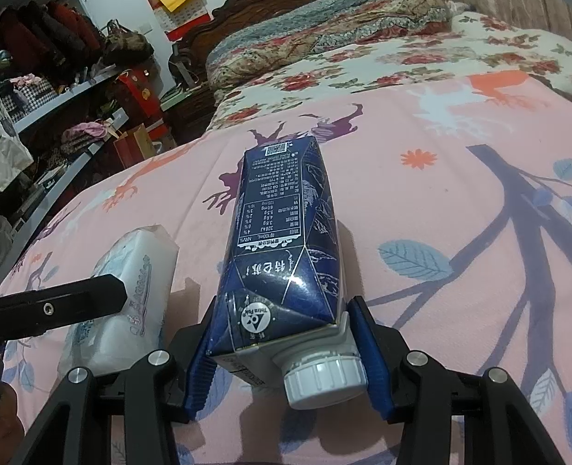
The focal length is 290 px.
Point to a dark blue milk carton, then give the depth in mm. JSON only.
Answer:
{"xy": [283, 240], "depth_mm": 103}

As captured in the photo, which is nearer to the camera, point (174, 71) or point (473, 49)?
point (473, 49)

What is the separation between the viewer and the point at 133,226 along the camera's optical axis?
1.010 feet

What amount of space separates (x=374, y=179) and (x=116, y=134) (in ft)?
5.724

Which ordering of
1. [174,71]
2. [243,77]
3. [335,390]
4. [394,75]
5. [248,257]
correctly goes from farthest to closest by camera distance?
[174,71]
[243,77]
[394,75]
[248,257]
[335,390]

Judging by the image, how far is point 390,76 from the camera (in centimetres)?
63.6

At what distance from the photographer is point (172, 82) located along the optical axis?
197.4cm

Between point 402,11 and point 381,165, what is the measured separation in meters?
1.428

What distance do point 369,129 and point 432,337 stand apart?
243mm

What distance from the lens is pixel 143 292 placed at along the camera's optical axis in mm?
133

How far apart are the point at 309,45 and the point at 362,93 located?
39.21 inches

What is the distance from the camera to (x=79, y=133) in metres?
1.226

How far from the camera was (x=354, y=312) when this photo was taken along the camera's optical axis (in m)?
0.101

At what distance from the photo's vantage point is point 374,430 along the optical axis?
9.5 centimetres

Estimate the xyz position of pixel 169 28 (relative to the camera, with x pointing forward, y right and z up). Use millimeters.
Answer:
(1690, -919, 1613)

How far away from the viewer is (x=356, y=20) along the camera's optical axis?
116.9 centimetres

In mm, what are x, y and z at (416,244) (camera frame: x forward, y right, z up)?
(158, 78, -7)

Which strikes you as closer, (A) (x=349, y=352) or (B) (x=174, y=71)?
(A) (x=349, y=352)
